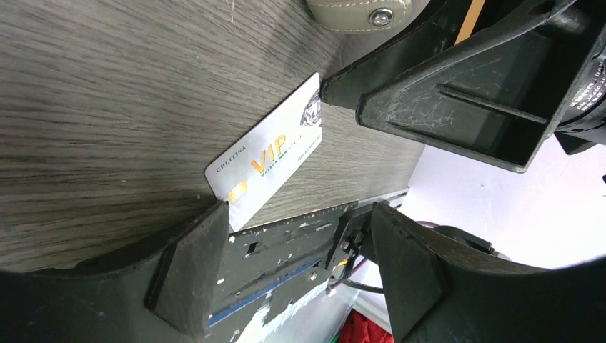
Q1. Can you tell if the spot at pixel (233, 83) is closer to the camera than the spot at pixel (469, 15)?
(a) Yes
(b) No
A1. (a)

Q2. Okay, how far behind the spot at pixel (233, 38) does the spot at pixel (528, 77) sit?
(a) 21mm
(b) 69mm
(c) 38mm
(d) 125mm
A2. (a)

Q3. Is the spot at pixel (507, 70) less than 70mm out from the lens?
(a) Yes
(b) No
A3. (b)

